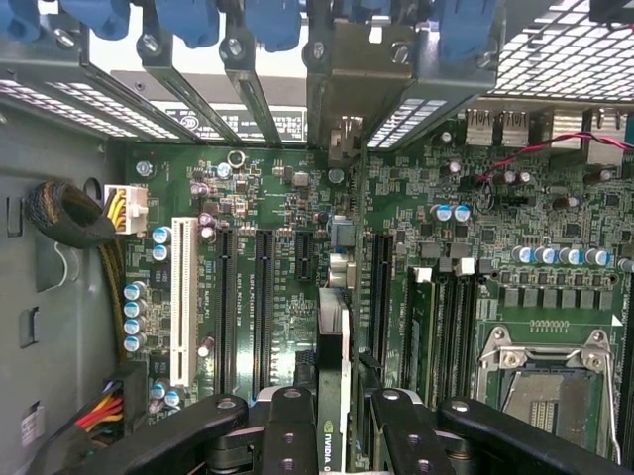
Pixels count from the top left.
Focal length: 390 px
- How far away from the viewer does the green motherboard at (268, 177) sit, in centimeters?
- Close to 20.5 centimeters.
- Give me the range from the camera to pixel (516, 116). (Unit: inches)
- Close to 7.4 inches.
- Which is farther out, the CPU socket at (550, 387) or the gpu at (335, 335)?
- The CPU socket, I'd say.
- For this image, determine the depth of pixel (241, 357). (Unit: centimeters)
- Estimated at 20.9 centimeters.
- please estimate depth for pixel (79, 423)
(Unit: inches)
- 6.5 inches or so.
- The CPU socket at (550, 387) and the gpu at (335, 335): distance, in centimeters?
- About 15.6 centimeters apart.
